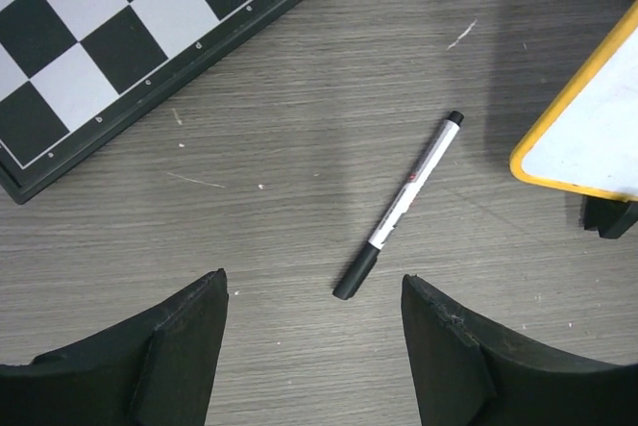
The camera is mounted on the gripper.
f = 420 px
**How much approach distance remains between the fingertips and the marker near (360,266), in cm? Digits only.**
7.6

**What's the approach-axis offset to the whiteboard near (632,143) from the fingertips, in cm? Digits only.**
9.7

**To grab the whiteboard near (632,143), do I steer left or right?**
right

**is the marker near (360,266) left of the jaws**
No.

